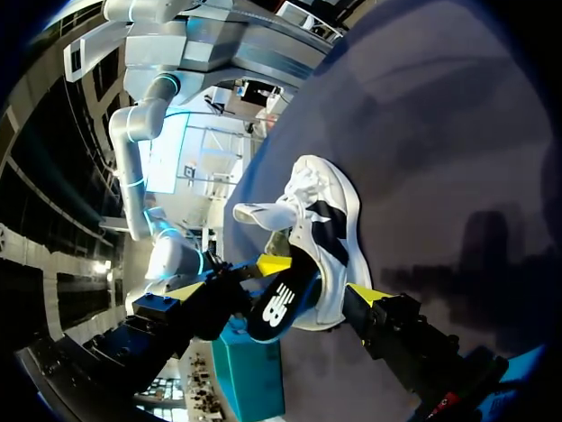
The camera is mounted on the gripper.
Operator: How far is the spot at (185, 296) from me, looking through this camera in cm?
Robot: 7.8
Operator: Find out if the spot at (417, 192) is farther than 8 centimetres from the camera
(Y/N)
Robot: Y
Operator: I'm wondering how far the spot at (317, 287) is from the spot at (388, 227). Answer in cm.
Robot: 12.1
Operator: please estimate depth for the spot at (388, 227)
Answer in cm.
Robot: 22.3
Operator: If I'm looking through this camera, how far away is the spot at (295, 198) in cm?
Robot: 26.0
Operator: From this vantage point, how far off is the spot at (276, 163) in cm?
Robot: 54.7
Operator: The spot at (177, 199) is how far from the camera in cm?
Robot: 453.6
